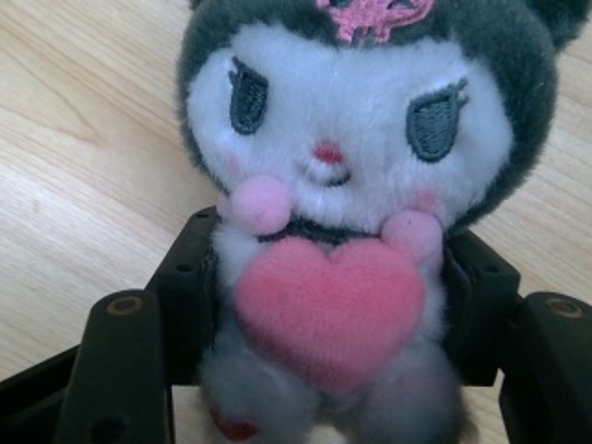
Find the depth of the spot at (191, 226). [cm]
9.2
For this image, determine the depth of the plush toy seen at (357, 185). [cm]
7.0
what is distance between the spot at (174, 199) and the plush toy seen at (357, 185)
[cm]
7.8
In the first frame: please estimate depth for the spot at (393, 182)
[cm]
6.9
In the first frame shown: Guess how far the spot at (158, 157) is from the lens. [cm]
13.0
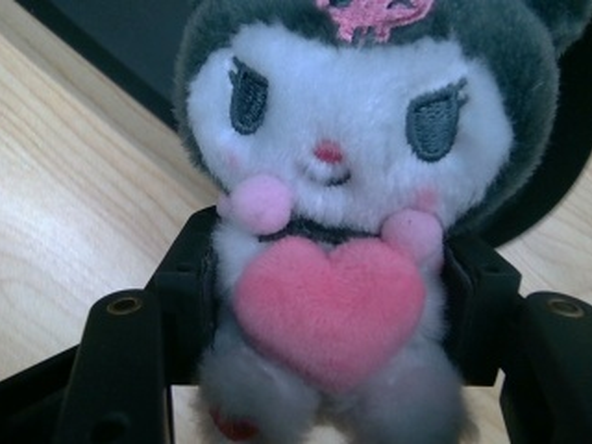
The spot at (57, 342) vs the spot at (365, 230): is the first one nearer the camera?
no
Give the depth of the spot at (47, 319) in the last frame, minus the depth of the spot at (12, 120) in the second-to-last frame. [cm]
3.8
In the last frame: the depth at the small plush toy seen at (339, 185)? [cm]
7.0
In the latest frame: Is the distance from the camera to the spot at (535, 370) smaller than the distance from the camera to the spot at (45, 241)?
yes
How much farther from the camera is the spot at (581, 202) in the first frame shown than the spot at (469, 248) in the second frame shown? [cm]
5.8
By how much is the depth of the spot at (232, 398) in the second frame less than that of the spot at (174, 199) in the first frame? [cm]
6.3
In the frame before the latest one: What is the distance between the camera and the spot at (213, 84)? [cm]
7.0
